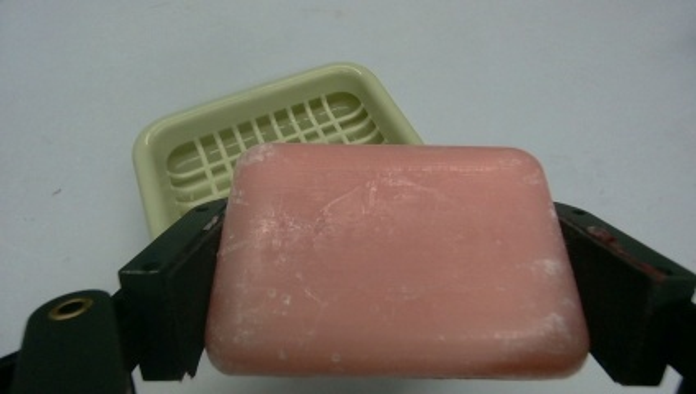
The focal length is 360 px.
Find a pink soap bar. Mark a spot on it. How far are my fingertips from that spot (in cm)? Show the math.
Where the fingertips would meet: at (378, 220), depth ≈ 11.4 cm
Pink soap bar: at (394, 274), depth ≈ 6.9 cm
Ahead = object depth − fingertip depth = 6.9 − 11.4 = -4.5 cm
Right of the fingertips ≈ -0.1 cm
Down from the fingertips ≈ 0.8 cm
Straight-line distance = √(ahead² + right² + down²) = √((-4.5)² + (-0.1)² + 0.8²) = 4.6 cm
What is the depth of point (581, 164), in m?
0.200
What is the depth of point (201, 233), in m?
0.075
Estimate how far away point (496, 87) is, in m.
0.227
